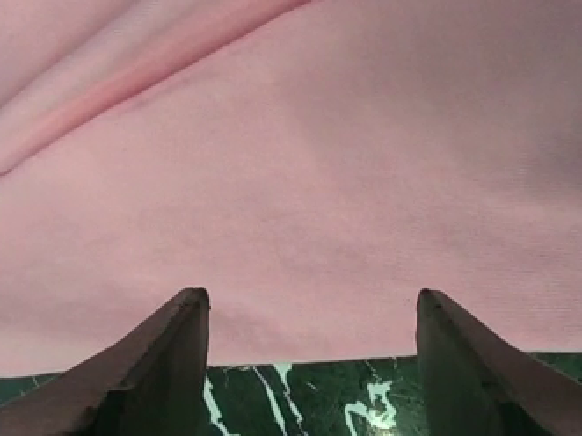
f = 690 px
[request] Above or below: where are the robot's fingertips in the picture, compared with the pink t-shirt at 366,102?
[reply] Below
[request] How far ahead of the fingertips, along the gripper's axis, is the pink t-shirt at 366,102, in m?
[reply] 0.060 metres
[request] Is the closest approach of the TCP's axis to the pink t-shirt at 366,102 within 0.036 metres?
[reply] Yes
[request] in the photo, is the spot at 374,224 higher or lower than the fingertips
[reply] Higher
